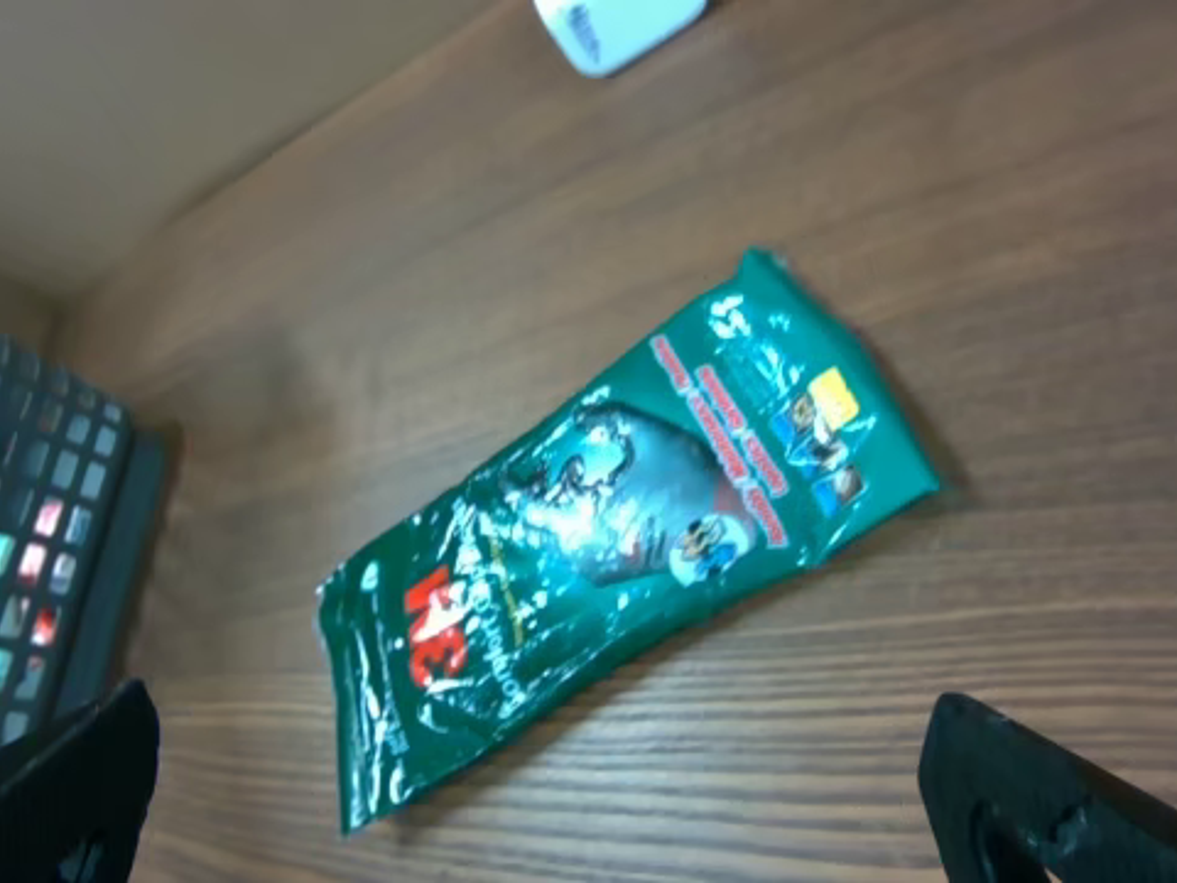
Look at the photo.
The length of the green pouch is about 288 millimeters.
